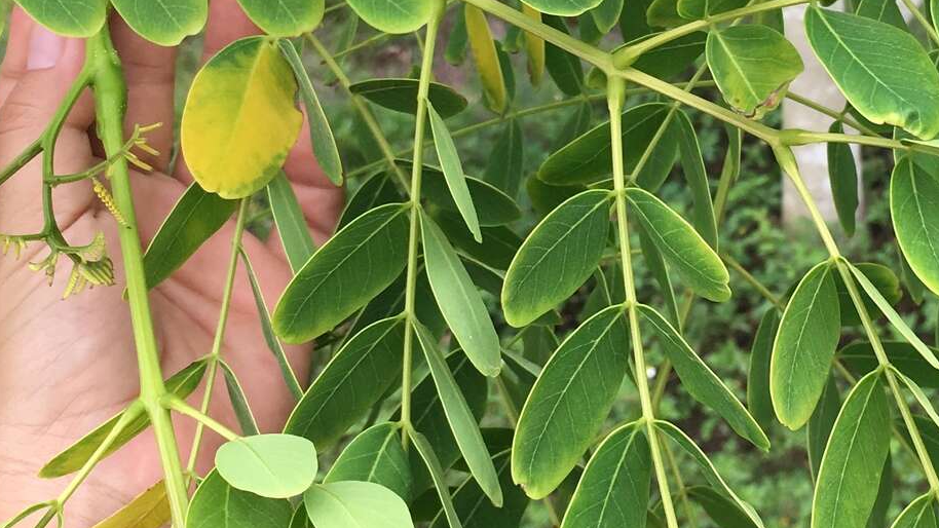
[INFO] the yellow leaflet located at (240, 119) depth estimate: 48.3 cm.
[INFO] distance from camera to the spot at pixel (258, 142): 48.5 cm.
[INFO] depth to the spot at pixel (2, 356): 61.2 cm.
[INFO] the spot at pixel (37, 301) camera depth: 62.5 cm.
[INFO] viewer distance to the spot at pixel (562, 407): 47.8 cm.
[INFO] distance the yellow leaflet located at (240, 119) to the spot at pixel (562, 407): 9.4 cm.
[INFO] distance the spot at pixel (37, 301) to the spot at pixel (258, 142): 17.3 cm.
